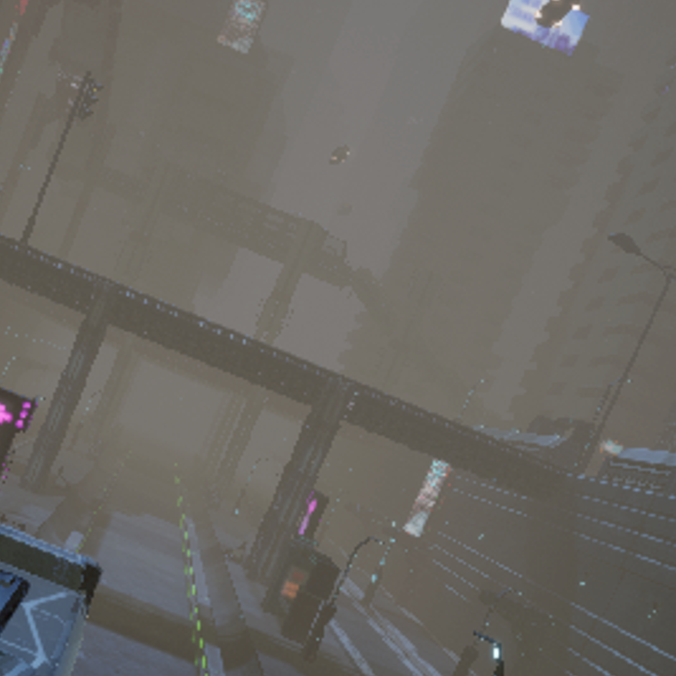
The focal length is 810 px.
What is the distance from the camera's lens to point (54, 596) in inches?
477

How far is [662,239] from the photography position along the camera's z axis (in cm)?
8228

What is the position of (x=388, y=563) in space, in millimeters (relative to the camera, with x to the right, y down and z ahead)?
(3650, 18324, 65305)

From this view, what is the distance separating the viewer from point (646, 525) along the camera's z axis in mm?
38302

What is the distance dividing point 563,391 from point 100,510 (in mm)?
51683

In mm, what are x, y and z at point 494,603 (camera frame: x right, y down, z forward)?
(6633, 11979, 36853)

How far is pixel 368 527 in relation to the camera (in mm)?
69737

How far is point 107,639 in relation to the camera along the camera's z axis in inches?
1056

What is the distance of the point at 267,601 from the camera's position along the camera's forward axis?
123ft

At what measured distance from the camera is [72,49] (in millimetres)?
74676

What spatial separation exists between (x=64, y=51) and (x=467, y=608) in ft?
194

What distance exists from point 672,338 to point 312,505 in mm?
49915

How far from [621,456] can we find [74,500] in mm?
30127

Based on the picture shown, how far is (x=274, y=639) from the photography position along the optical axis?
108ft

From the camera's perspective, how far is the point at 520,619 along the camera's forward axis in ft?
132

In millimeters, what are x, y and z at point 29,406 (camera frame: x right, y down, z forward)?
(-10036, 2198, 24791)
